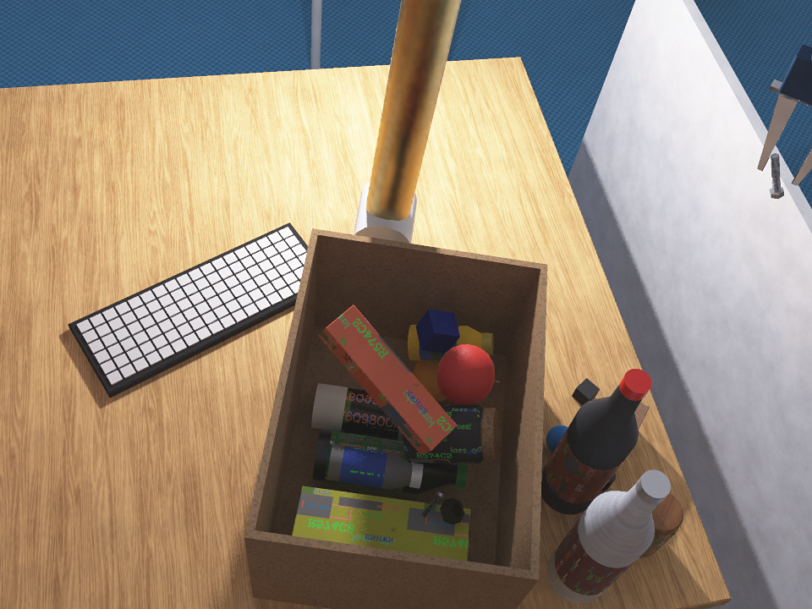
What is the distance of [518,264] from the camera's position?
1.119 meters

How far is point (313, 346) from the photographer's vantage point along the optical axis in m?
1.273

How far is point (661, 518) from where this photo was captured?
3.552ft

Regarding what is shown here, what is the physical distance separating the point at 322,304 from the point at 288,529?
30.9cm

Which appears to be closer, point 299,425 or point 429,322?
point 429,322

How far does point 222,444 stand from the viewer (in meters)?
1.180

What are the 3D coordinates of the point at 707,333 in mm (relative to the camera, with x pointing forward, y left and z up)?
(1506, -510, -49)

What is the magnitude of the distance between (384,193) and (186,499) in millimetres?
466

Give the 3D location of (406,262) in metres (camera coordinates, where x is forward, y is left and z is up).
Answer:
(1.139, -0.001, 0.054)

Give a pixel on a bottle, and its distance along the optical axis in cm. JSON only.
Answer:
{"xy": [606, 540], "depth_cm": 95.4}

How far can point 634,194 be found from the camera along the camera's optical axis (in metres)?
1.710

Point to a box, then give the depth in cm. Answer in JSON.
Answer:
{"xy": [387, 381], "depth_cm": 101.4}

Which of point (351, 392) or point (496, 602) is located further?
point (351, 392)

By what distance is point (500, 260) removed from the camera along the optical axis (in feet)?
3.669

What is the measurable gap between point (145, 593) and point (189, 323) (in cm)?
37.3

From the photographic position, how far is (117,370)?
3.965 feet

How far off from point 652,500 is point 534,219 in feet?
2.165

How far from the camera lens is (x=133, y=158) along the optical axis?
1433 mm

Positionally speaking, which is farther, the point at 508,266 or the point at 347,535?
the point at 508,266
